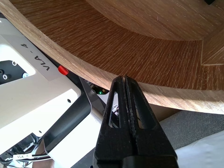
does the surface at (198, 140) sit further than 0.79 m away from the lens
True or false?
False
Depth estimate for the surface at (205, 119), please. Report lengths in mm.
Somewhere near 450 mm.
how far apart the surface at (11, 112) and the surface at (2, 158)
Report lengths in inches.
I'd say 9.7 in.
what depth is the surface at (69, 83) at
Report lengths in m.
It's 0.268 m away.
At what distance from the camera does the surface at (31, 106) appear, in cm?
17.4 cm from the camera.
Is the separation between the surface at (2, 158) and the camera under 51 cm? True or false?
True
